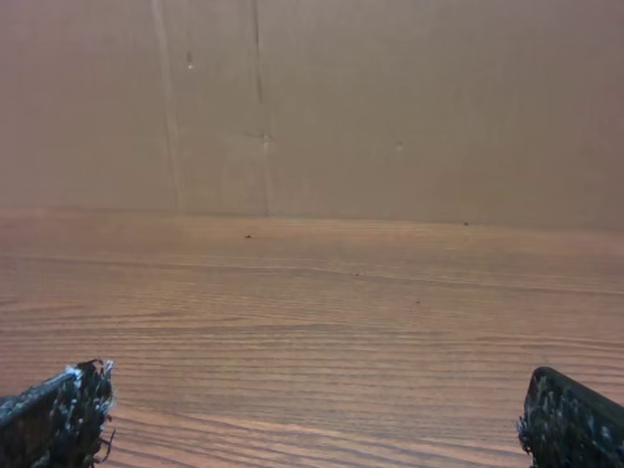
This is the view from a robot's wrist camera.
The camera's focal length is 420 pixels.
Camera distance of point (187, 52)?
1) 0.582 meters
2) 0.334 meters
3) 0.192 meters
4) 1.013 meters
1
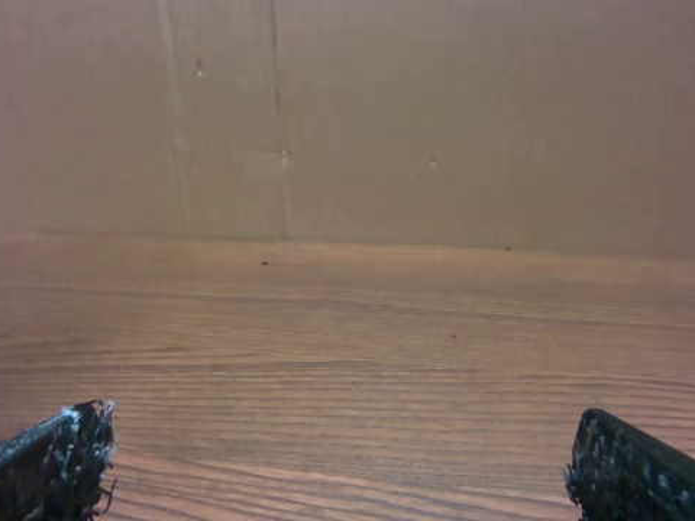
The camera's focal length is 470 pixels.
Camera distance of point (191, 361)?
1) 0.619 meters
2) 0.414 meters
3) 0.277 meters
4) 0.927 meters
2
